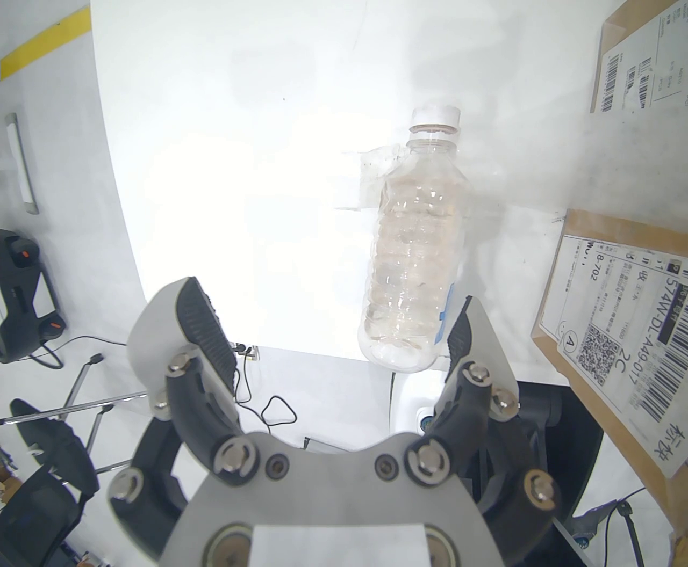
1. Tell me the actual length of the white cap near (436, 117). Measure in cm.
2.8cm
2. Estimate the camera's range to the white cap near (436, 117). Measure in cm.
14.6cm
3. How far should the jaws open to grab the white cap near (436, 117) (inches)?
0.7in
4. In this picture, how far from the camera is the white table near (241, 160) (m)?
0.231m
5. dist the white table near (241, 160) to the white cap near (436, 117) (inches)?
6.6in
